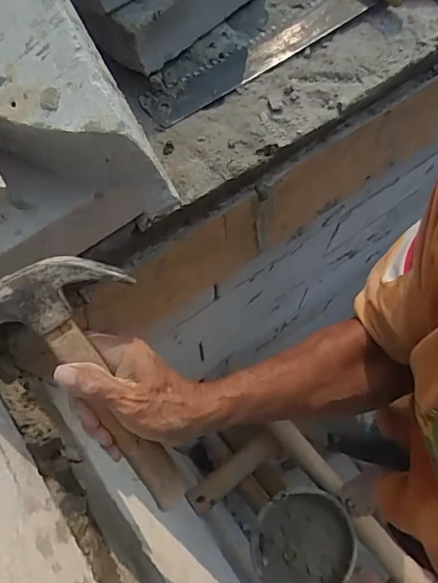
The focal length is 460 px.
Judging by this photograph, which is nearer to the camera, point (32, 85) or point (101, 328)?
point (32, 85)

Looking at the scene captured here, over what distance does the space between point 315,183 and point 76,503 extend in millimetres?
506

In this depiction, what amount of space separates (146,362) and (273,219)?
372 mm

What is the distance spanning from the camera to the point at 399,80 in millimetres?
614

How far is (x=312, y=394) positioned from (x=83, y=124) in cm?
30.1

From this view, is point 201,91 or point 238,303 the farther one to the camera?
point 238,303

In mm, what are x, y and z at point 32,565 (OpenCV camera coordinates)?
(-116, 170, 296)

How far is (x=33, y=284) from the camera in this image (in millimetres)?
325

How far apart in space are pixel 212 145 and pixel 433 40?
35.6 cm

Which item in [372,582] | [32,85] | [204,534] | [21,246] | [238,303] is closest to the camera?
[32,85]

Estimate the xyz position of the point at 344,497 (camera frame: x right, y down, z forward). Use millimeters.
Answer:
(340, 559, 1282)

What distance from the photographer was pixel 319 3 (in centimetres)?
63.0

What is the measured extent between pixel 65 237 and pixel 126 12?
0.936 feet

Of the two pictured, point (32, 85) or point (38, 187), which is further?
point (38, 187)

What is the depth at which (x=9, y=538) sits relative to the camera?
0.950 ft

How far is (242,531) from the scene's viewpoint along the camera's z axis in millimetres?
1316

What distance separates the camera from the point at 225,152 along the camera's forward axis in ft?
1.76

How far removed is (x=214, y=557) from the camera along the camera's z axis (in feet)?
4.09

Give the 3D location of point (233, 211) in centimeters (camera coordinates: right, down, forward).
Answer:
(1.8, -10.4, 58.0)

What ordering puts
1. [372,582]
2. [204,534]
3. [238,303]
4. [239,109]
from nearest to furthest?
[239,109]
[238,303]
[204,534]
[372,582]

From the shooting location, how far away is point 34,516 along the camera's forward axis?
0.34 meters

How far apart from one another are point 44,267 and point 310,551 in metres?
1.22

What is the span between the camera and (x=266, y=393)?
411 mm
